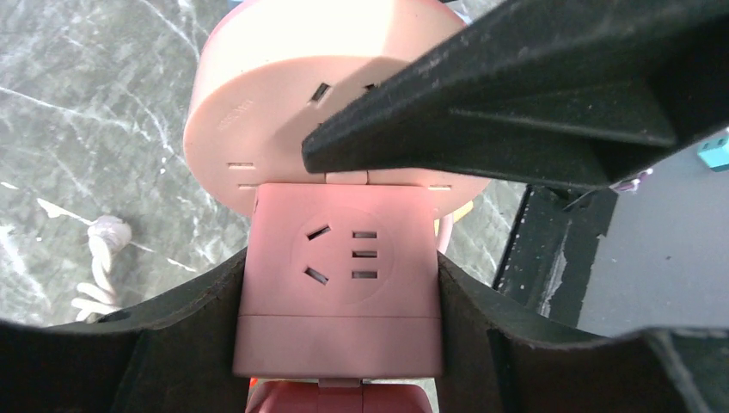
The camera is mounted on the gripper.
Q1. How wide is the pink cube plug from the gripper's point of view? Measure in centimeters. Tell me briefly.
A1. 5.7 centimeters wide.

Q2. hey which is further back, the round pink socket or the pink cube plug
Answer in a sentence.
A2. The pink cube plug is the more distant one.

